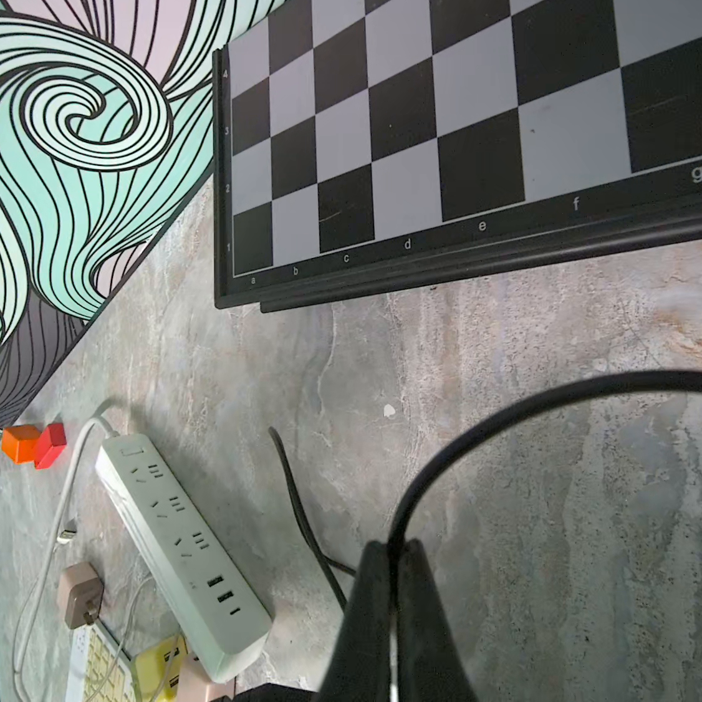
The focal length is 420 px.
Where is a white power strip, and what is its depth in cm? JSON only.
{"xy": [211, 599], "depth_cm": 29.8}
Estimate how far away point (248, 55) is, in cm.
29.2
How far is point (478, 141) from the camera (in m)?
0.198
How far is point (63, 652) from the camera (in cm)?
50.0
